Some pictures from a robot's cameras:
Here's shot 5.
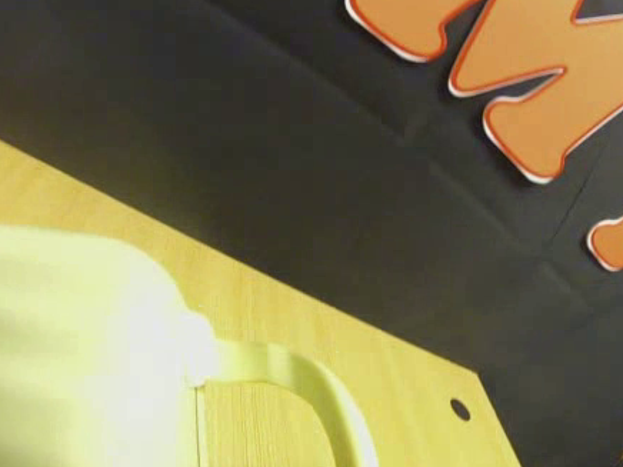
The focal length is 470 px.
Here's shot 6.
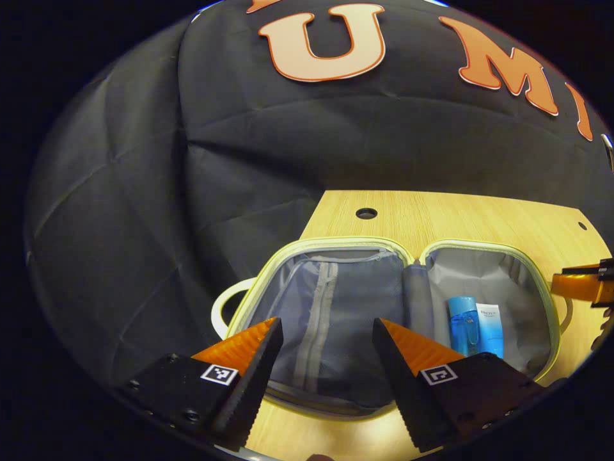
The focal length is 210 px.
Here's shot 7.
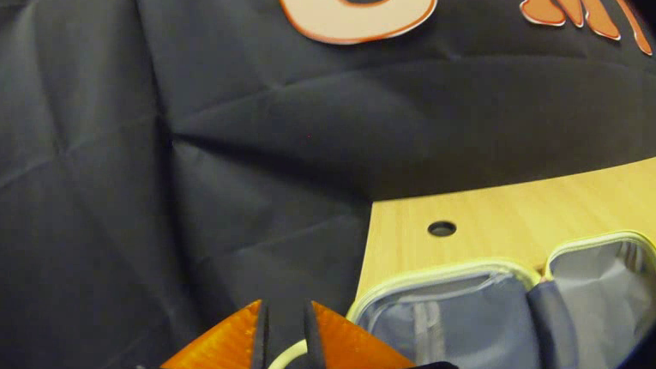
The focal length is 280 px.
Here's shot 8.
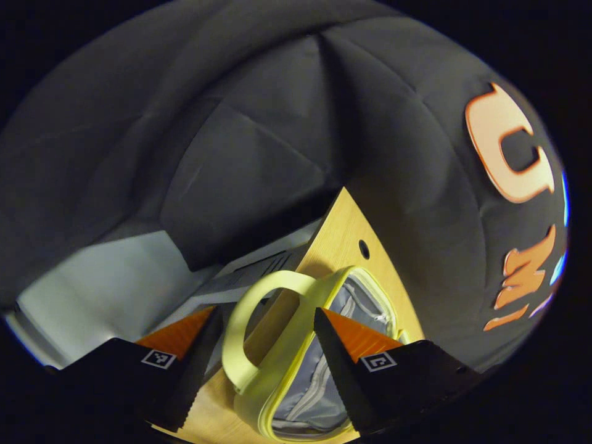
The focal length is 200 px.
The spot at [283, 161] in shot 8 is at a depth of 59.3 centimeters.
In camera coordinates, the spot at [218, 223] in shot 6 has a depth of 79.9 centimeters.
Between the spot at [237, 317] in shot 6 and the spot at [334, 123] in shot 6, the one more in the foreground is the spot at [237, 317] in shot 6.
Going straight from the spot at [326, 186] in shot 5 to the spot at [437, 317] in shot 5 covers 35.1 centimeters.
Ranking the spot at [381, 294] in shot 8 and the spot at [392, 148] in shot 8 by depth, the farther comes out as the spot at [392, 148] in shot 8.
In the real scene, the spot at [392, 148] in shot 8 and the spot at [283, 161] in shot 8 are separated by 32.8 centimeters, point to point.
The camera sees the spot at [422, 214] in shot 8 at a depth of 49.0 centimeters.
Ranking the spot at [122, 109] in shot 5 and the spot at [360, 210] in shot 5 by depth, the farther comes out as the spot at [360, 210] in shot 5.
